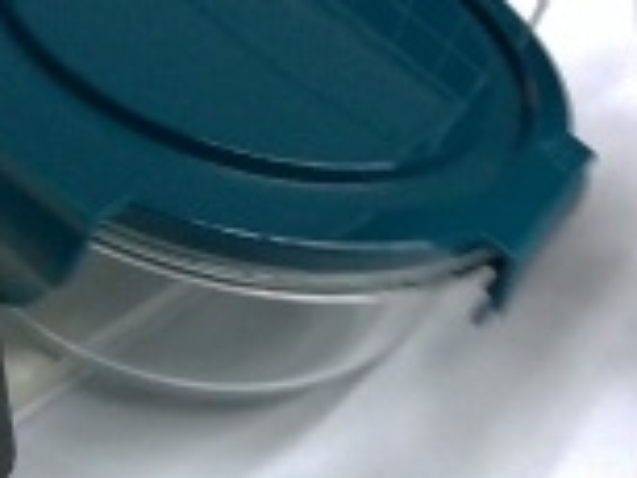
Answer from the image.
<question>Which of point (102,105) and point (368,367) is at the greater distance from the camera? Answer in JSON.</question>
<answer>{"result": "point (368,367)"}</answer>
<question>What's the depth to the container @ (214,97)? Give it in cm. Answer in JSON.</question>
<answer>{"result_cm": 18}</answer>
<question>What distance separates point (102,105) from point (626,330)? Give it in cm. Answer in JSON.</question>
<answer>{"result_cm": 19}</answer>
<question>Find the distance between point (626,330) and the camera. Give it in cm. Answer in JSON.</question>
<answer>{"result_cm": 29}</answer>
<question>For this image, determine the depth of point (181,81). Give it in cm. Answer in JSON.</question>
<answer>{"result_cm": 18}</answer>
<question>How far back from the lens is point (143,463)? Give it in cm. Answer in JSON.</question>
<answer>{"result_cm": 20}</answer>
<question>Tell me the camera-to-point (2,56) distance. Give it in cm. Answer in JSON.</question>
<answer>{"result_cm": 18}</answer>
